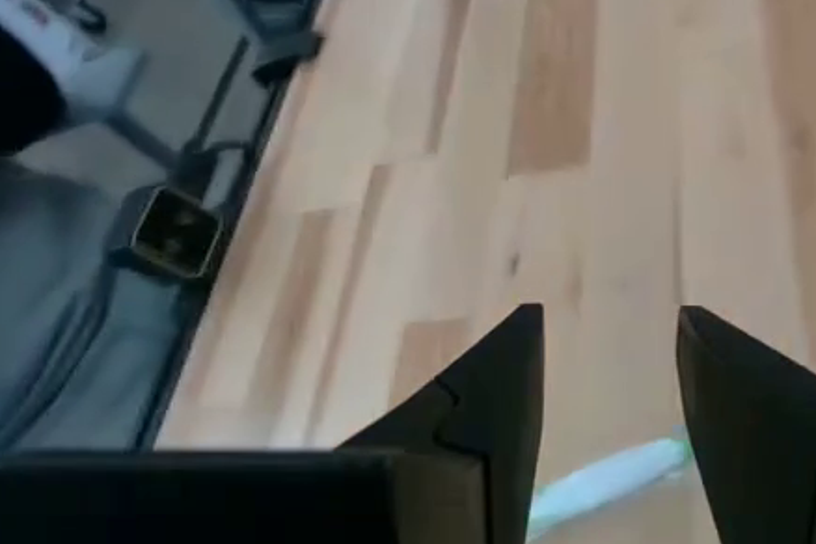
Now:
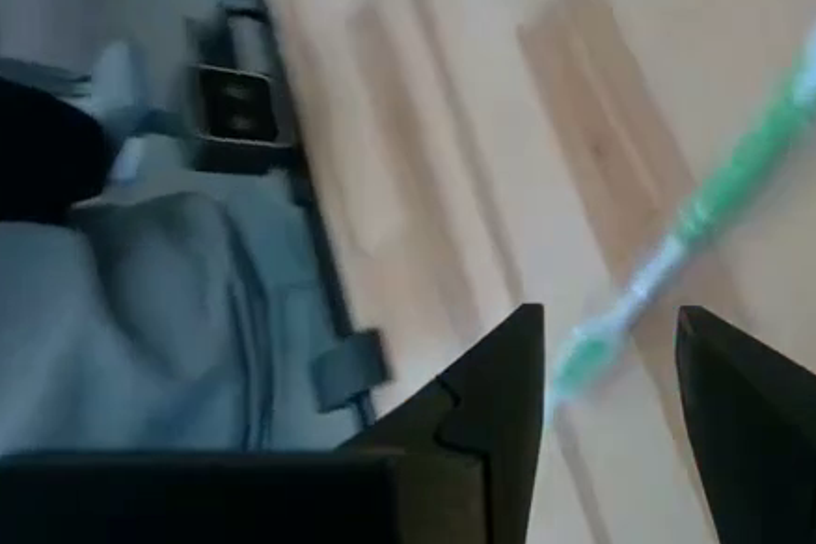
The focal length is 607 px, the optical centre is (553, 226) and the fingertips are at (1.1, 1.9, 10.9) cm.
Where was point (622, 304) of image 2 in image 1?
out of view
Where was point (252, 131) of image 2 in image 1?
[177, 254]
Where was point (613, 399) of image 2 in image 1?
out of view
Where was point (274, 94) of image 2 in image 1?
[216, 232]
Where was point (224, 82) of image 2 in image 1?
[180, 209]
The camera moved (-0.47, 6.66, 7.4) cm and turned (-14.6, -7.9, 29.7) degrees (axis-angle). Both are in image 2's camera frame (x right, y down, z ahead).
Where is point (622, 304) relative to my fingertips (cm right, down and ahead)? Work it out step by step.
Same point in image 1: out of view, so can't triangulate
Depth by eye: about 19.0 cm
Right of the camera = (x - centre x) * depth / focal length = (622 - 553) * 19.0 / 607 = 2.2 cm
Down from the camera = (y - centre y) * depth / focal length = (304 - 226) * 19.0 / 607 = 2.4 cm
From the fingertips = (right, down, depth) - fingertips = (2.2, 2.4, 19.0) - (1.1, 1.9, 10.9) = (1.1, 0.5, 8.1) cm
Between the fingers? no
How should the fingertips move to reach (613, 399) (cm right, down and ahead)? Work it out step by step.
Same point in image 1: out of view, so can't triangulate
Depth by eye: about 19.3 cm
Right of the camera = (x - centre x) * depth / focal length = (613 - 553) * 19.3 / 607 = 1.9 cm
Down from the camera = (y - centre y) * depth / focal length = (399 - 226) * 19.3 / 607 = 5.5 cm
From the fingertips = (right, down, depth) - fingertips = (1.9, 5.5, 19.3) - (1.1, 1.9, 10.9) = (0.8, 3.6, 8.4) cm
Between the fingers? no
